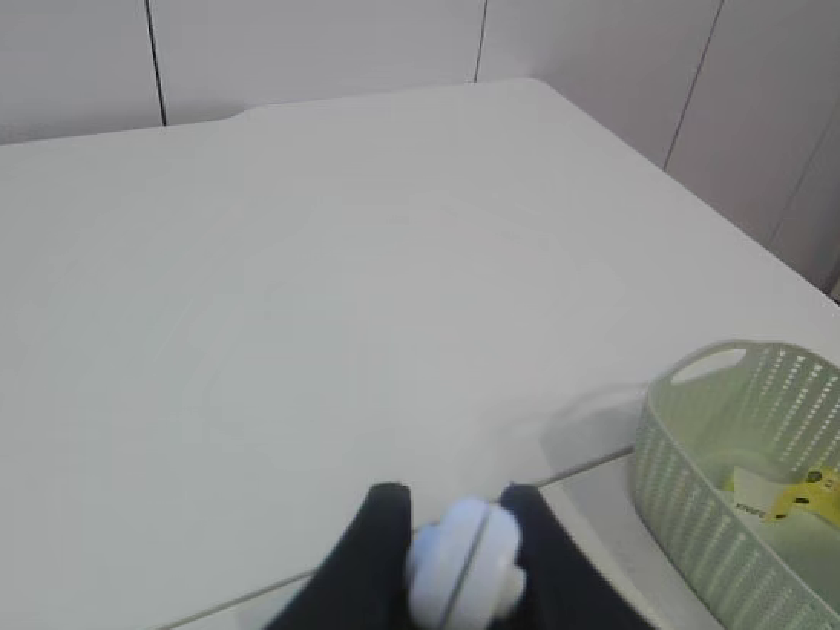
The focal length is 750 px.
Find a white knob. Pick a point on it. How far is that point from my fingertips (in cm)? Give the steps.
Where the fingertips would meet: pixel (455, 541), depth ~ 12.0 cm
White knob: pixel (465, 581), depth ~ 8.8 cm
Forward = object depth - fingertip depth = 8.8 - 12.0 = -3.2 cm
Right of the fingertips ~ 0.0 cm
Down from the fingertips ~ -0.4 cm
Total distance = sqrt(forward**2 + right**2 + down**2) = sqrt((-3.2)**2 + 0.0**2 + (-0.4)**2) = 3.2 cm
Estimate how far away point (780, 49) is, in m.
1.255
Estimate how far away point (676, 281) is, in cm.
71.7
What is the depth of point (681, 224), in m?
0.798
